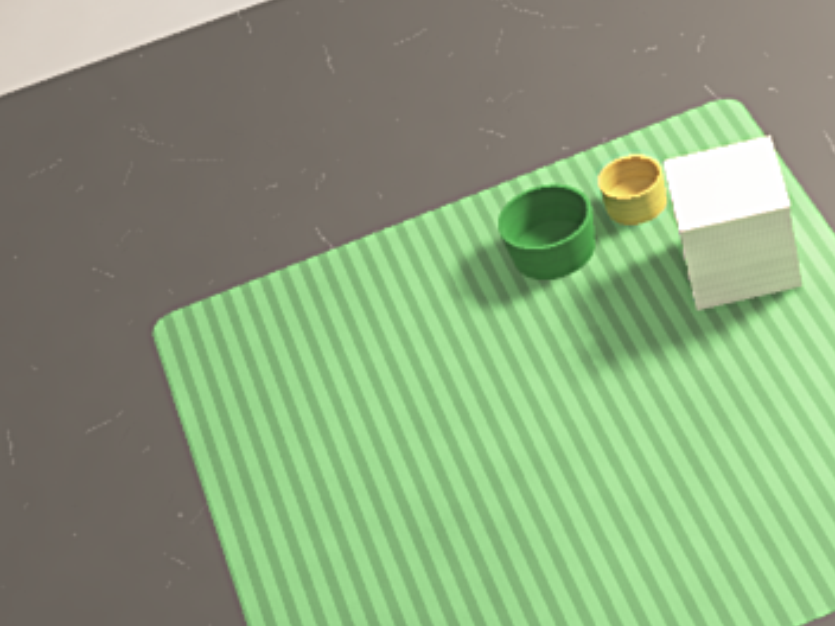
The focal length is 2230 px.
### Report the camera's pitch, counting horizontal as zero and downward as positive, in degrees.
42

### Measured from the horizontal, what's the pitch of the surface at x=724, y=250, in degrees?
90

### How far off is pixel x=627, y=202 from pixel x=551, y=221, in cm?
4

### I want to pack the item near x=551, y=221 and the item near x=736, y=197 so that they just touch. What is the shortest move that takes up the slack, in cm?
4

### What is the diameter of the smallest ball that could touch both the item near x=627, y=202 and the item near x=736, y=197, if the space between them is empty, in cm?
2

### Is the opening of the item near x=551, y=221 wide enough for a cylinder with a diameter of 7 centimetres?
no

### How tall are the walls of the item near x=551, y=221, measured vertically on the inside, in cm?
2

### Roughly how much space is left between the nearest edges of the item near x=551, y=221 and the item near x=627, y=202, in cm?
1

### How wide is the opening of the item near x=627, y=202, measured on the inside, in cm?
3

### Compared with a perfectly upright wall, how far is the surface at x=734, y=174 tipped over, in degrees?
90

